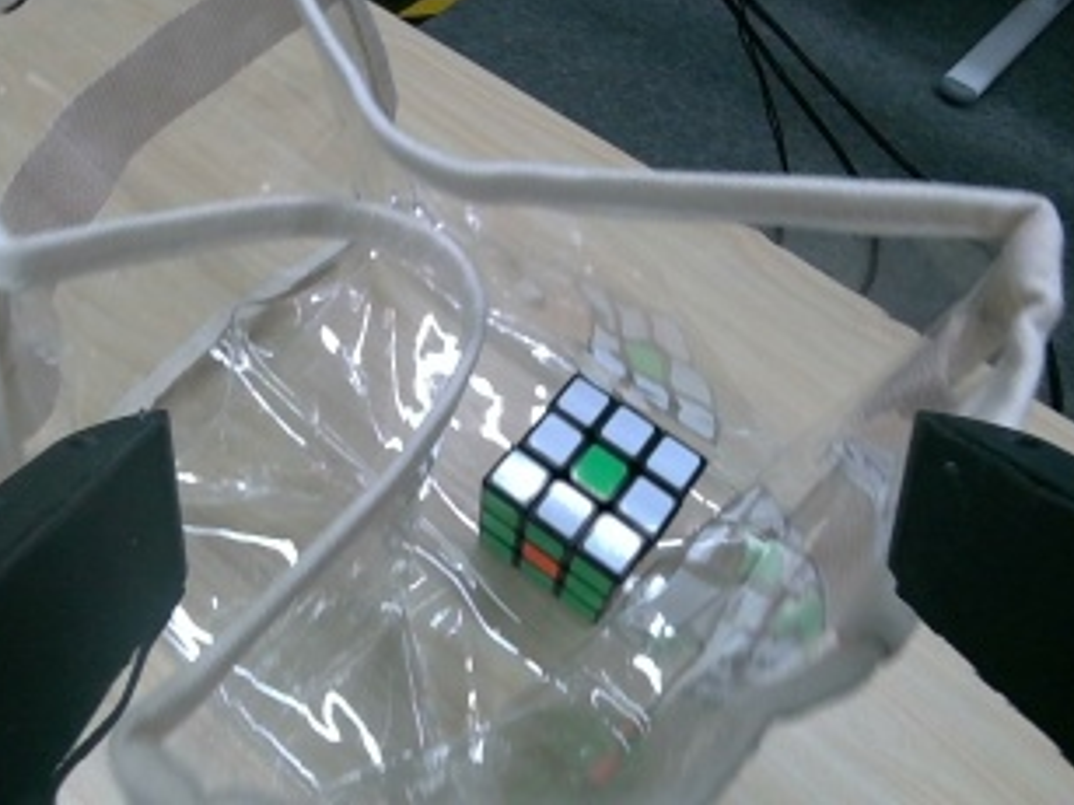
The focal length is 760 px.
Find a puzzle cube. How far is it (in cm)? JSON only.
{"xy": [596, 477], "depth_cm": 25.6}
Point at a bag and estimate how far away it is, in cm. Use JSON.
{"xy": [372, 299], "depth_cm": 35.6}
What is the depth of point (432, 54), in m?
0.443
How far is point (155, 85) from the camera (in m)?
0.215
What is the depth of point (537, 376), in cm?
33.9
